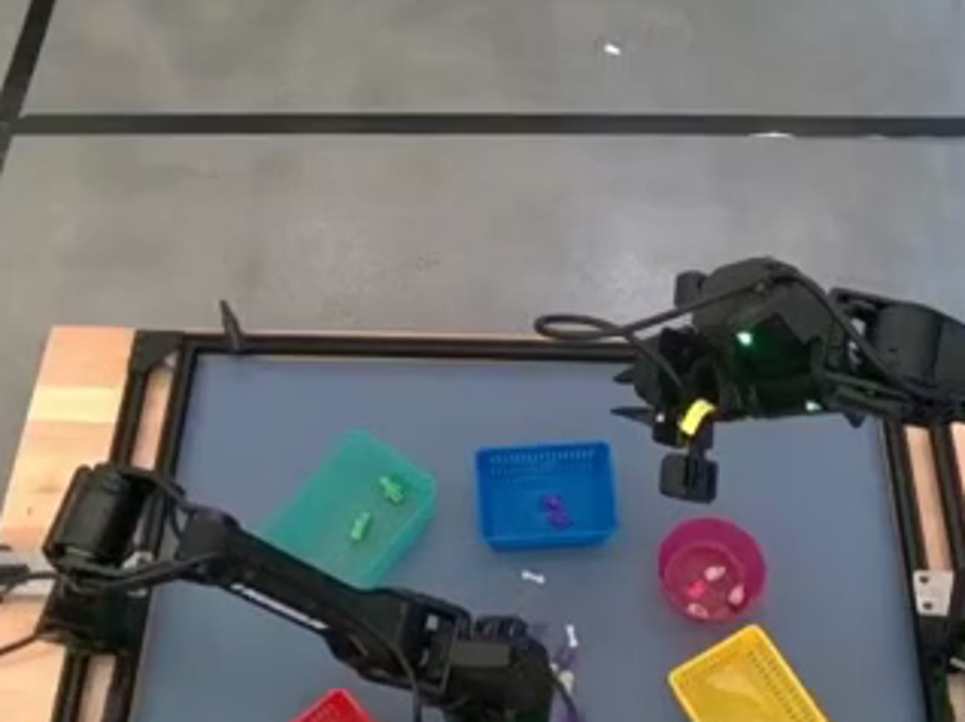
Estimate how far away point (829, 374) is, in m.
0.637
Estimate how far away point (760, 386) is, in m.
0.703
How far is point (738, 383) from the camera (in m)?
0.714
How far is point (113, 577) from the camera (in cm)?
68.8
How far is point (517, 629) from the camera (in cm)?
96.9
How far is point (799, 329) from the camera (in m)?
0.644
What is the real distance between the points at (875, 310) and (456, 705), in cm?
49.0
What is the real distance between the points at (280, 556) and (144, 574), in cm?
10.0
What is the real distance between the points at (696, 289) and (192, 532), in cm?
42.5
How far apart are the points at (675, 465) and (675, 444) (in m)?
0.034
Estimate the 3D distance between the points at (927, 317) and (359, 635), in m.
0.481
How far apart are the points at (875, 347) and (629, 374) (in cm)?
22.7
